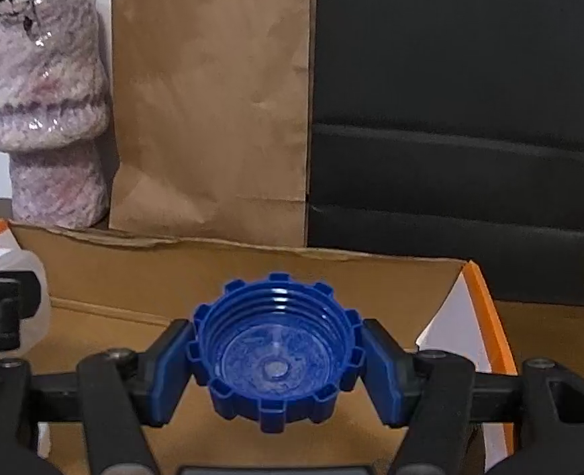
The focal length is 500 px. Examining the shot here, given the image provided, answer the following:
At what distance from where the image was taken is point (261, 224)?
1.428 ft

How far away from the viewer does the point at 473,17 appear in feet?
1.013

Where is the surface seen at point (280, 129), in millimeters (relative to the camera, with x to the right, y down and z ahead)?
(-9, -90, 410)

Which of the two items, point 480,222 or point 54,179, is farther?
point 54,179

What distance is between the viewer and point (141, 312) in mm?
342

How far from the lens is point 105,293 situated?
342 millimetres

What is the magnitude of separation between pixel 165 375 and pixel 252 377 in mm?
36

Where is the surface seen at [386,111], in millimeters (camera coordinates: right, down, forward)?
(69, -90, 349)

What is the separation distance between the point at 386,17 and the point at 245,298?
25.9 cm

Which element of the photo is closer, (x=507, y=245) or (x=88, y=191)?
(x=507, y=245)

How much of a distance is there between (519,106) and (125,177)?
369 mm

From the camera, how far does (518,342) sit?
32.7 cm

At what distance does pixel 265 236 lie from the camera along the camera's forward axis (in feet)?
1.435

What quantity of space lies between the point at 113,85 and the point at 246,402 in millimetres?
424

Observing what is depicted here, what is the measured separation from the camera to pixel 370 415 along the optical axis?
0.266 meters

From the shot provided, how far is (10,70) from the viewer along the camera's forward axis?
1.256 ft

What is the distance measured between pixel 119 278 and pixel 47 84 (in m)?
0.205

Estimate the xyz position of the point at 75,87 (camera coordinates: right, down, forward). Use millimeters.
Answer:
(-201, -139, 419)

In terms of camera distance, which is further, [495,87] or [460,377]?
[495,87]

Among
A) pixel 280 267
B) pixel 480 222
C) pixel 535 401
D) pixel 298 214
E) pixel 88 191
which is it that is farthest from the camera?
pixel 88 191

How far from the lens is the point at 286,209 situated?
0.429m

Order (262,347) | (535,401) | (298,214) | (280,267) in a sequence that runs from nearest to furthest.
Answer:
(535,401) → (262,347) → (280,267) → (298,214)

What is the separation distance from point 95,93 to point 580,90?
0.424 metres
